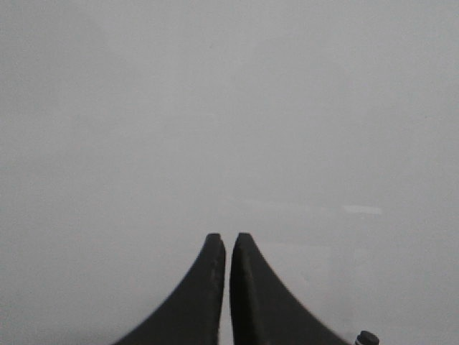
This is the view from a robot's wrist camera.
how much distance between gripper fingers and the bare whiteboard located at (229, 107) approx 151 mm
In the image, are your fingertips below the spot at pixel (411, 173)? yes
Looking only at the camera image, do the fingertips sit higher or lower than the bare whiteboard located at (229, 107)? lower
